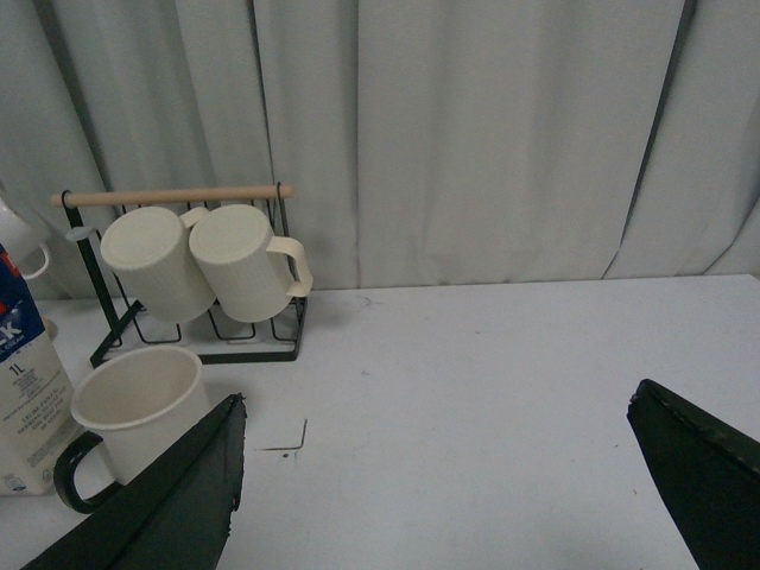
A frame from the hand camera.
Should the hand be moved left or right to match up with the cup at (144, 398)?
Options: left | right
left
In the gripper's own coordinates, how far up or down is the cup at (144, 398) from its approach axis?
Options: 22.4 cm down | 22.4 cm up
22.4 cm down
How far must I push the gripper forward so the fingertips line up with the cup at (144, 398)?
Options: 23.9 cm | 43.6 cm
23.9 cm
